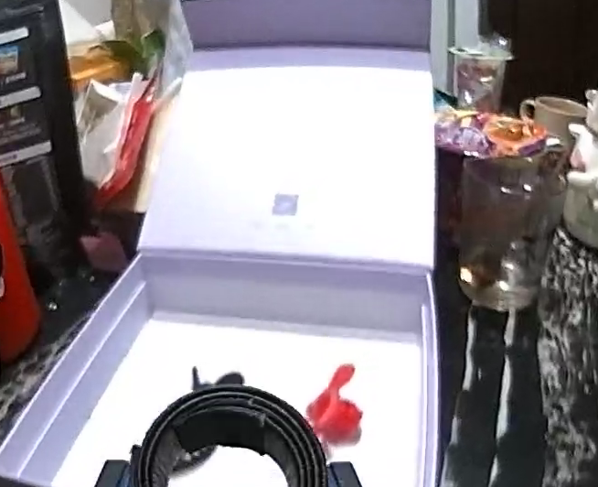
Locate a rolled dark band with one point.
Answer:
(229, 480)

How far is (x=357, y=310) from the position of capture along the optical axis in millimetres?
411

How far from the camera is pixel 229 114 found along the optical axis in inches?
18.48

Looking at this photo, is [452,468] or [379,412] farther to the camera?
[379,412]

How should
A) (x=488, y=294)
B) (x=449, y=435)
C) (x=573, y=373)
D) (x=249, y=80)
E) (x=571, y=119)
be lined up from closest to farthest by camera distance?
(x=449, y=435) → (x=573, y=373) → (x=488, y=294) → (x=249, y=80) → (x=571, y=119)

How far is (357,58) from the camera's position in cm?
48.4

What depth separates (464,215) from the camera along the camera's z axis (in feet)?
1.437

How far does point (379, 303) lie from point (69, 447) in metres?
0.236

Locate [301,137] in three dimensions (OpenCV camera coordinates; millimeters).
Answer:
(3, -85, 449)

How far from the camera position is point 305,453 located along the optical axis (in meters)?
0.106

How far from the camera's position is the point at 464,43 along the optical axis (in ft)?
3.185

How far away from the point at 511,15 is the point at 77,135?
141.32 inches

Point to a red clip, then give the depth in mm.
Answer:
[336, 402], 319 mm

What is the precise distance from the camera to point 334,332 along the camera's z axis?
1.365ft

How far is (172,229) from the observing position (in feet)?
1.398

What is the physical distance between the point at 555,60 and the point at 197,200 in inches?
143.84

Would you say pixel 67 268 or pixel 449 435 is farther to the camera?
pixel 67 268

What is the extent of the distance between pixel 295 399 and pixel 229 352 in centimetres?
6.7

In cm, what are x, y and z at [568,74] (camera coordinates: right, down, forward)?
(182.0, -117.6, 337.9)
